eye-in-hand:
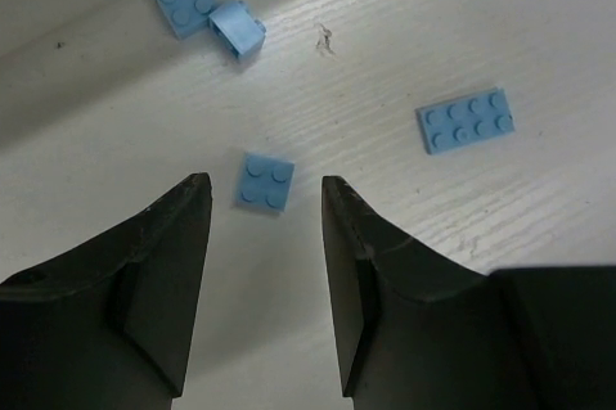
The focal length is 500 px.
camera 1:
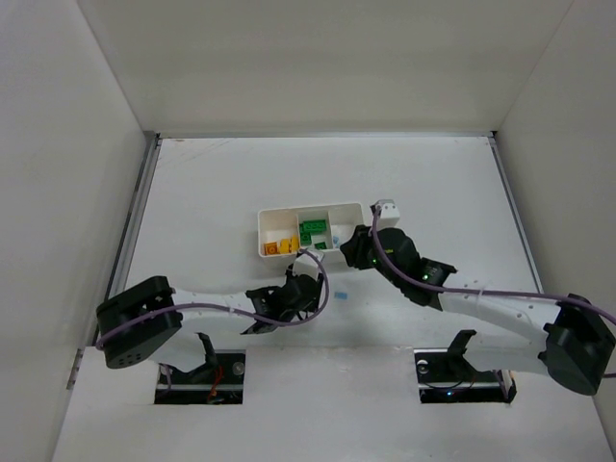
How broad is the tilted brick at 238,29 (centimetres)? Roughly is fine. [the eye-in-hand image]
Around 1 centimeter

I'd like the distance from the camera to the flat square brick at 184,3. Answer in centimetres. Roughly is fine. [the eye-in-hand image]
Around 16 centimeters

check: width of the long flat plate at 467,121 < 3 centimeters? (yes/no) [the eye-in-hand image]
Yes

